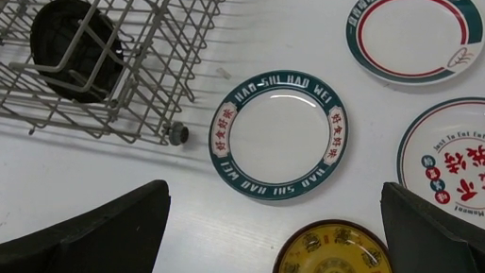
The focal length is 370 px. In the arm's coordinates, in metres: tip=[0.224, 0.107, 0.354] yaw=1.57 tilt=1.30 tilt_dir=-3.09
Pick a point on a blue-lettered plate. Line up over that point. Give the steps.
Blue-lettered plate: pixel (280, 127)
Going straight down, the gripper lands at: (338, 269)
Error right in the image ≈ -0.073 m
Error up in the image ≈ 0.195 m
Image right, in the arm's axes = (cos(yaw), sin(yaw)) = (cos(1.57), sin(1.57)) = (0.001, 1.000)
Image up, in the arm's axes = (-sin(yaw), cos(yaw)) = (-1.000, 0.001)
Move = error right × image right + error up × image up = -0.073 × (0.001, 1.000) + 0.195 × (-1.000, 0.001) = (-0.195, -0.073) m
Target = tip + move = (0.224, 0.107) + (-0.195, -0.073) = (0.029, 0.034) m
Length of the move = √((-0.195)² + (-0.073)²) = 0.208 m
Lined up before moving (within 0.02 m)? 0.208 ≥ 0.02, so no
